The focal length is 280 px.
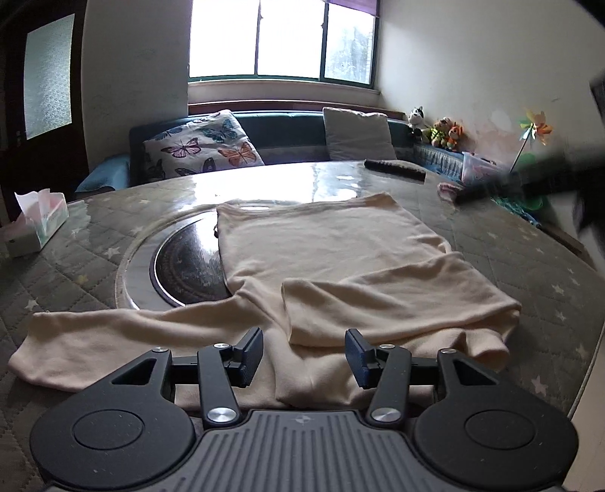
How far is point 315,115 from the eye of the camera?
1.886 m

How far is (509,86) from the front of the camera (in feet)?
4.420

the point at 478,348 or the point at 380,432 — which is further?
the point at 478,348

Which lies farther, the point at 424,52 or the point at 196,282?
the point at 424,52

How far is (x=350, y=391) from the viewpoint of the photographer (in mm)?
166

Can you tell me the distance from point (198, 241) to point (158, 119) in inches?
69.30

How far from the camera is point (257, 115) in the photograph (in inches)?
67.90

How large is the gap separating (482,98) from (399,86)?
1.034 m

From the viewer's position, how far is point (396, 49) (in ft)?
7.305

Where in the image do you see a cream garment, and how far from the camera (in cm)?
[340,257], 31.7 cm

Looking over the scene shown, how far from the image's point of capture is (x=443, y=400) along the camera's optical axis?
61 mm

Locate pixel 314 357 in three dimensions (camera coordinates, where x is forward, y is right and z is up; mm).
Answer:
(186, 6, -63)

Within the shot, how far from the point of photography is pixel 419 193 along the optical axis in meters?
0.550

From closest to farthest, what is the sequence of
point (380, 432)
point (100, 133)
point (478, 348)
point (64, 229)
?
point (380, 432)
point (478, 348)
point (64, 229)
point (100, 133)

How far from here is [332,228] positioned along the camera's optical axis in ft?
1.235

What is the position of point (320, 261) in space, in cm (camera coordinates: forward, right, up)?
(31.1, 1.7, 0.4)

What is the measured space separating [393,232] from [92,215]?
502 mm

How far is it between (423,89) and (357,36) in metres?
1.042
